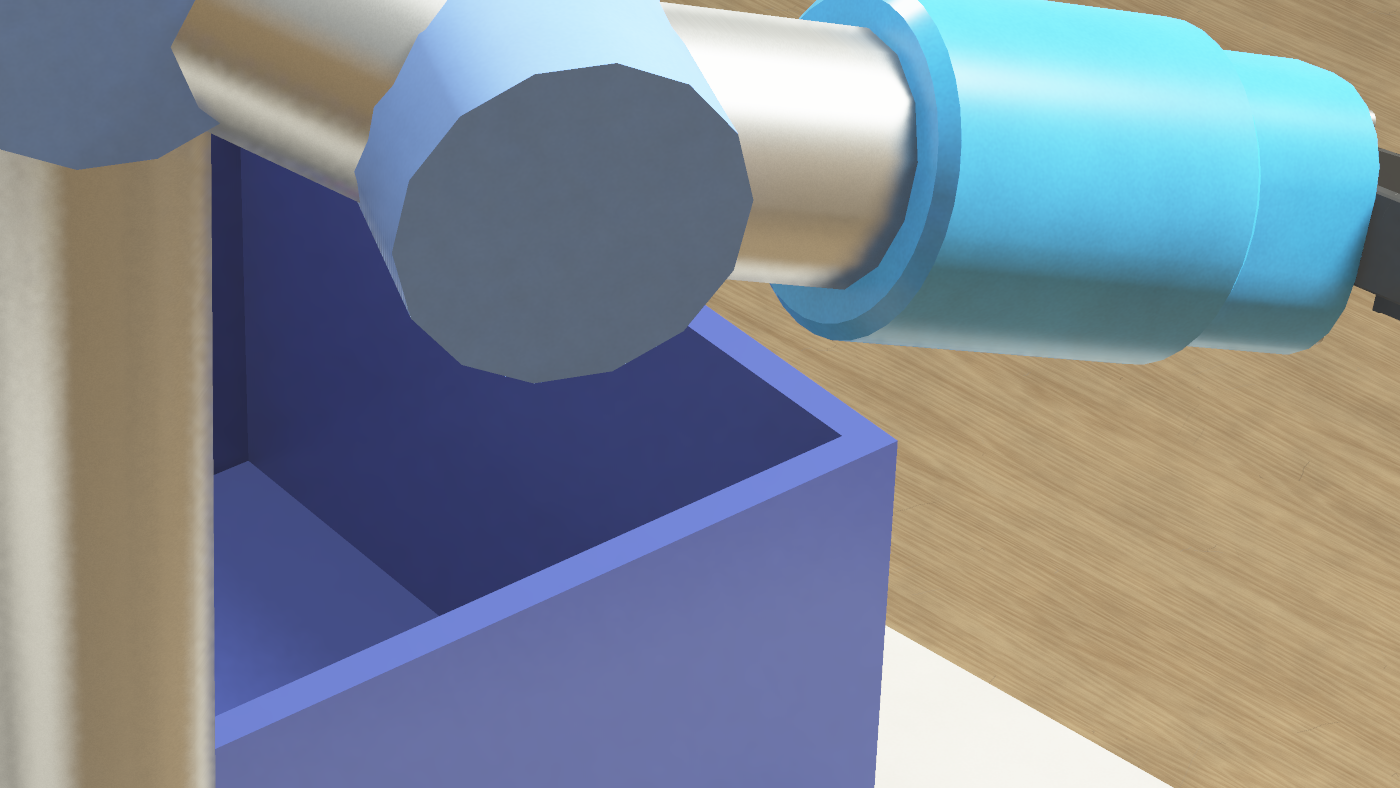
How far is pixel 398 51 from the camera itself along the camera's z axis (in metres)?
0.845

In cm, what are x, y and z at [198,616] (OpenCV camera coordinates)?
(-9.7, 4.3, 94.4)

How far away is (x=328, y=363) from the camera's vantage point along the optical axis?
4.862 ft

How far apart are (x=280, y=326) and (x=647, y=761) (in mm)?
282

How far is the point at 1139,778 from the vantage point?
143.6cm

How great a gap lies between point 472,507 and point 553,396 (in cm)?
7.2

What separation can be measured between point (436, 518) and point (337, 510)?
0.058 meters

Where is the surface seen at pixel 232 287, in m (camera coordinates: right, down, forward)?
(-0.145, -0.033, 1.505)

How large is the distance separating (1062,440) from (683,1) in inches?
23.87

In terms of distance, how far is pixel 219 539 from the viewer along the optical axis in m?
1.510

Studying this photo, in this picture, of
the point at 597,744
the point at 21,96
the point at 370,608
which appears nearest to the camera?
the point at 21,96

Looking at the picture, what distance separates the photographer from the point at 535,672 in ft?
4.012

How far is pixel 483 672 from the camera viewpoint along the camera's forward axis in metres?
1.210

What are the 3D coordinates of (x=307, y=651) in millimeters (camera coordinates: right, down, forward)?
(-118, 78, 1465)

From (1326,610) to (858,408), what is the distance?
35.0 centimetres

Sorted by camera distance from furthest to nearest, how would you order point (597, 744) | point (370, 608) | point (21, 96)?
point (370, 608)
point (597, 744)
point (21, 96)

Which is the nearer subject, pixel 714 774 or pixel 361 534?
pixel 714 774

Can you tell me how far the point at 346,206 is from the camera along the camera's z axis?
144.0cm

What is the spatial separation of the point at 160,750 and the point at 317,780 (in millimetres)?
240

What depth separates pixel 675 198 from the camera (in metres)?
0.846

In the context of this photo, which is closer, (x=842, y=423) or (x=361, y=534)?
(x=842, y=423)

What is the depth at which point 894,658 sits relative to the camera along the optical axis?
1480 mm

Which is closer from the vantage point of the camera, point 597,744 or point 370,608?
point 597,744
